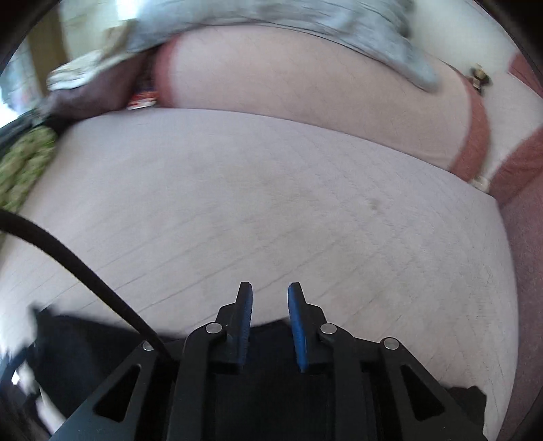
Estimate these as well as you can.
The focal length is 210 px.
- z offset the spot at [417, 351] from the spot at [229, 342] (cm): 8
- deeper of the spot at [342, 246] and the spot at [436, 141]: spot at [436, 141]
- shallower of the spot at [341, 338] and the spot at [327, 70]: spot at [341, 338]
